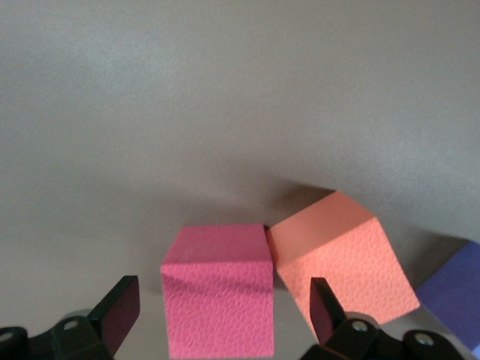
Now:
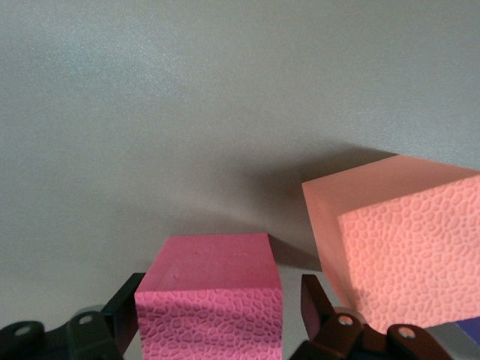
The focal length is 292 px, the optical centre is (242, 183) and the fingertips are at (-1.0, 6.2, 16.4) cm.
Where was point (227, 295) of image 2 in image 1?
[231, 267]
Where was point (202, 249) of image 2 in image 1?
[210, 235]
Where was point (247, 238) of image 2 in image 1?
[246, 227]
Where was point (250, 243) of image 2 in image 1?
[248, 231]
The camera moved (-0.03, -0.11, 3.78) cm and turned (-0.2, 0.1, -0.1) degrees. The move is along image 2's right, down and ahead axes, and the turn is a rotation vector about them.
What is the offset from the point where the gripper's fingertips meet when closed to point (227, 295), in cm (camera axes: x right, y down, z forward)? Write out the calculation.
In image 1: (231, 267)
Lens distortion: small
Without the rotation = (231, 267) rotated by (0.2, -0.1, 0.1) degrees = (230, 266)
Shift in y = 266 - 295 = -29 px
Pixels from centre = 266 - 183 = 83 px
Depth = (focal length * move down - pixels from centre * move ahead) / shift = (292 * (-0.11) - 83 * 3.78) / (-29) = (-32.12 - 313.74) / (-29) = -345.86 / (-29) = 11.9 cm
Right of the camera = (x - centre x) * depth / focal length = (227 - 242) * 11.9 / 292 = -0.6 cm
Down from the camera = (y - centre y) * depth / focal length = (295 - 183) * 11.9 / 292 = 4.6 cm
From the fingertips = (right, down, depth) - fingertips = (-0.6, 4.6, 11.9) - (-1.0, 6.2, 16.4) = (0.4, -1.6, -4.5) cm
If I closed now, would that point be between the fingertips? no
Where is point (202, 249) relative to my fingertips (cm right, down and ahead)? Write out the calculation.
In image 1: (210, 235)
Lens distortion: small
Without the rotation = (210, 235) rotated by (0.2, -0.1, 0.1) degrees = (209, 234)
Shift in y = 234 - 249 = -15 px
Pixels from centre = 234 - 183 = 51 px
Depth = (focal length * move down - pixels from centre * move ahead) / shift = (292 * (-0.11) - 51 * 3.78) / (-15) = (-32.12 - 192.78) / (-15) = -224.9 / (-15) = 15.0 cm
Right of the camera = (x - centre x) * depth / focal length = (202 - 242) * 15.0 / 292 = -2.1 cm
Down from the camera = (y - centre y) * depth / focal length = (249 - 183) * 15.0 / 292 = 3.4 cm
From the fingertips = (right, down, depth) - fingertips = (-2.1, 3.4, 15.0) - (-1.0, 6.2, 16.4) = (-1.1, -2.8, -1.4) cm
If I closed now, would that point be between the fingertips? no
